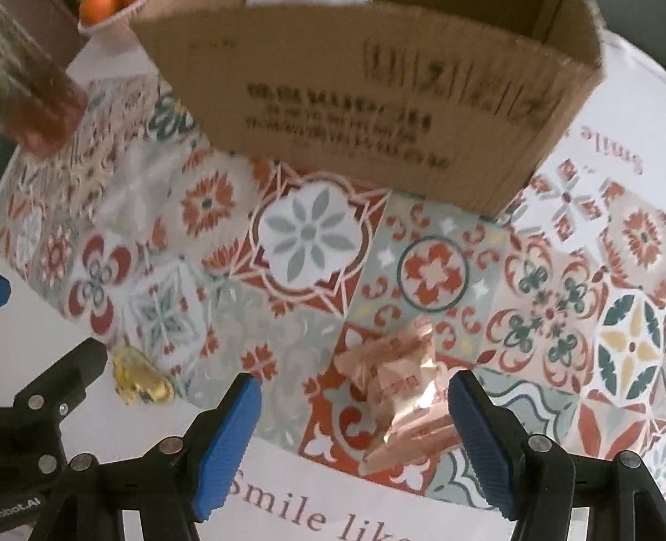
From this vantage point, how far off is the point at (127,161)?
~29.3 cm
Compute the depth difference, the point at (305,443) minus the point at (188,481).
~15.1 cm
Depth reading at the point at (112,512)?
~5.0 cm
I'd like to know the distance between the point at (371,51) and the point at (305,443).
~23.1 cm
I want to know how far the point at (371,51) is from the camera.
~11.7 cm
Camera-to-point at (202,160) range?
~27.4 cm
